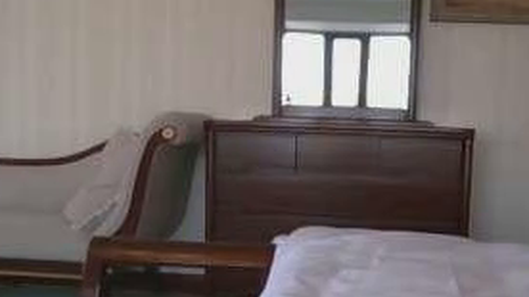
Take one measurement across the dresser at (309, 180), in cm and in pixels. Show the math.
Physical size ≈ 112.4 cm
Edge pixels: (207, 180), (470, 180)
Size in pixels = 470 - 207 = 263 px
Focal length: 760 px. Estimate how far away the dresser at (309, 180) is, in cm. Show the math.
Distance = focal length × physical size / size in pixels = 760 × 112.4 / 263 = 324.8 cm
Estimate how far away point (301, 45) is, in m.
3.610
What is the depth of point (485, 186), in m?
3.687
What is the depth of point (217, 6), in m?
3.640
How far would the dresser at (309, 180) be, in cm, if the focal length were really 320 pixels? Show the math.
Distance = focal length × physical size / size in pixels = 320 × 112.4 / 263 = 136.8 cm
